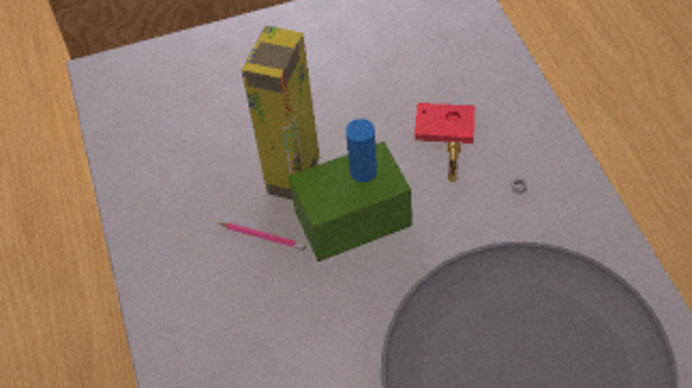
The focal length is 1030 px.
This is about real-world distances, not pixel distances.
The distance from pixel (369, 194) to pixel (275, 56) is 173 mm.
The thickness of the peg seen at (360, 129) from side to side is 29 mm.
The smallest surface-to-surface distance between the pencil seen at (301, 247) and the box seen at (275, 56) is 49 mm.
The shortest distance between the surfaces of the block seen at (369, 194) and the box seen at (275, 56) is 9 mm.
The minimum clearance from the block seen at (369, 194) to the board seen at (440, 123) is 61 mm.
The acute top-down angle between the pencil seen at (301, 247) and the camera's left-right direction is 20°.
